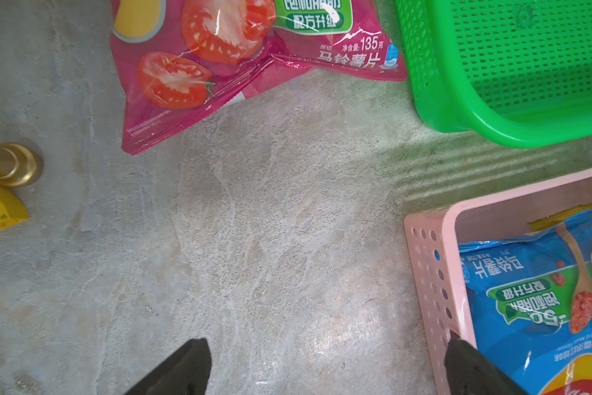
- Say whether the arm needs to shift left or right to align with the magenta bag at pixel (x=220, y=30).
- Left!
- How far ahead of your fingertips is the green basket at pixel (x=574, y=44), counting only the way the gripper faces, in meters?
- 0.287 m forward.
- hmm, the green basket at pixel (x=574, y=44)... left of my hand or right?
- Right for the green basket at pixel (x=574, y=44).
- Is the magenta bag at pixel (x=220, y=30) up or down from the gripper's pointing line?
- Move up.
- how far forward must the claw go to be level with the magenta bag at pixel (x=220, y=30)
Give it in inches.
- 4.2 in along the approach axis.
